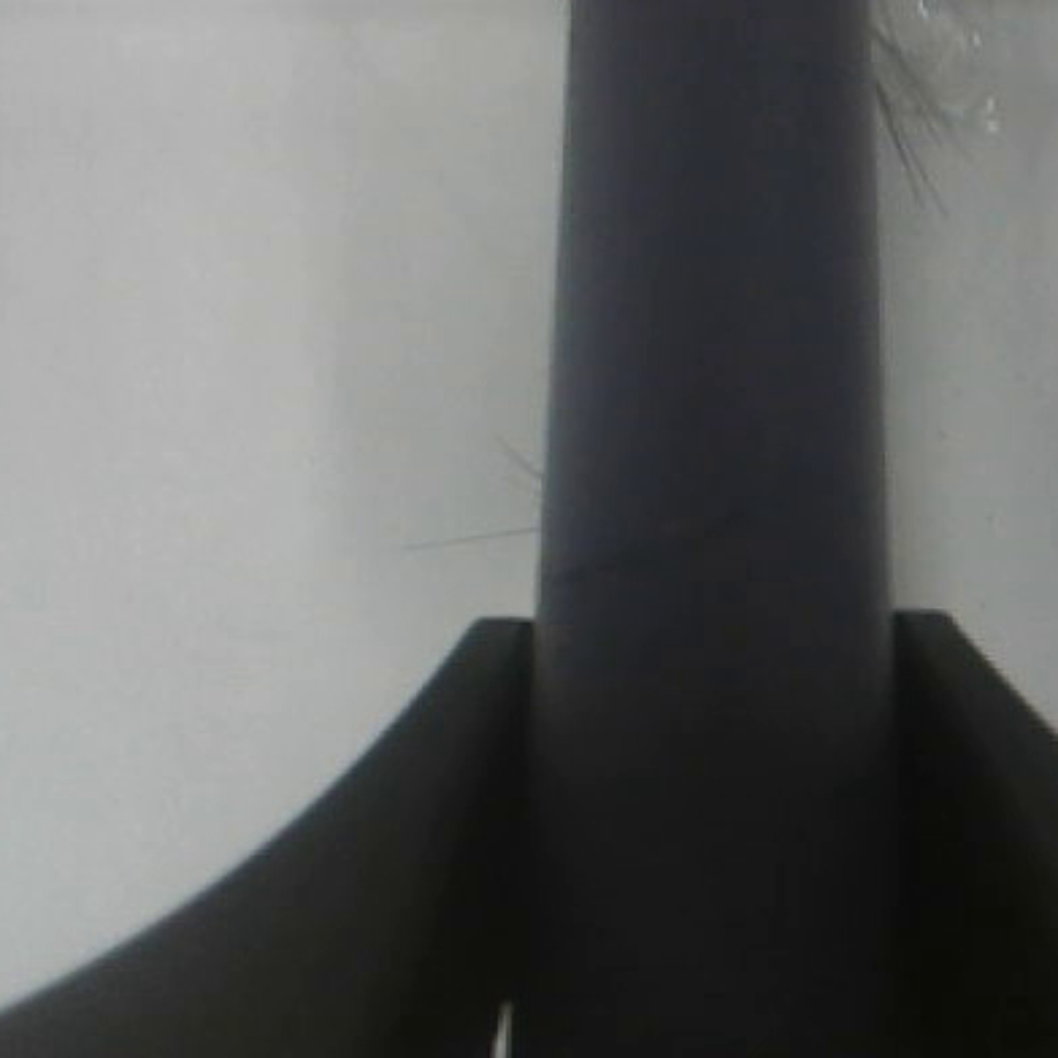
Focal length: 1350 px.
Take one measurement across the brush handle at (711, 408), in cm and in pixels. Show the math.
Physical size ≈ 2.6 cm
Endpoints: (552, 405), (877, 412)
Size in pixels = √((877 - 552)² + (412 - 405)²) = 325 px
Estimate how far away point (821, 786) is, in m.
0.098
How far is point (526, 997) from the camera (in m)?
0.097
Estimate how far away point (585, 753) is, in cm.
9.9
